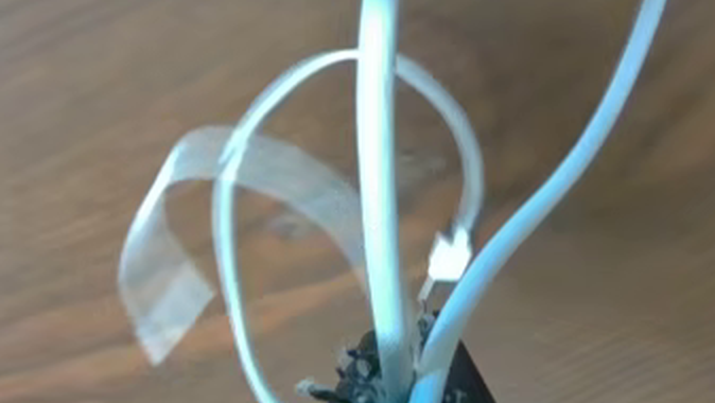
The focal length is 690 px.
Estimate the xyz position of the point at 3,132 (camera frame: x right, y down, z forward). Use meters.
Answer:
(-0.187, -0.037, 0.372)

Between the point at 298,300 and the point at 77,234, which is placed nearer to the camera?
the point at 298,300

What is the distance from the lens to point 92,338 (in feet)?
1.06

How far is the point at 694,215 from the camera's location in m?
0.26

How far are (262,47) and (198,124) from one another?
0.05 metres

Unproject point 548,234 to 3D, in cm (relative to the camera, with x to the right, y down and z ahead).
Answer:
(7.6, 1.3, 27.2)

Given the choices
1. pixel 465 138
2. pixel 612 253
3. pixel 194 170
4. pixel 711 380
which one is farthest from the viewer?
pixel 194 170

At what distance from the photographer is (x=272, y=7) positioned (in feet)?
1.12

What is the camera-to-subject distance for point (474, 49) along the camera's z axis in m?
0.30

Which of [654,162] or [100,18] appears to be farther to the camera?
[100,18]

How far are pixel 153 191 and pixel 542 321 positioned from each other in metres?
0.19

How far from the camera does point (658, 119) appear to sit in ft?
0.89

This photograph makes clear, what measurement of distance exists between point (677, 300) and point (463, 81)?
4.92 inches

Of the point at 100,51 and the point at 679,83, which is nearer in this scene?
the point at 679,83

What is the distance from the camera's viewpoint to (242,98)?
1.093 ft

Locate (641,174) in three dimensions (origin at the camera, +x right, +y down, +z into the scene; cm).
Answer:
(11.3, -1.1, 26.7)

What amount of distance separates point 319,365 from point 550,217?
0.11m

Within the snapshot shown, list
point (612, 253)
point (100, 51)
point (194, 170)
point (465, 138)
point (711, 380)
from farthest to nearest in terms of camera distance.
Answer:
point (100, 51)
point (194, 170)
point (465, 138)
point (612, 253)
point (711, 380)

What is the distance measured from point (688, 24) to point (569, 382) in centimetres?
15.5

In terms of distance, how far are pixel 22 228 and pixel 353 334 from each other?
18.2 centimetres

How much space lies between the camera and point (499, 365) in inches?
10.45

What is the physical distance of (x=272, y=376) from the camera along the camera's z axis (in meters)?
0.29

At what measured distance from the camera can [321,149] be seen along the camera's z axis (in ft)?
1.03
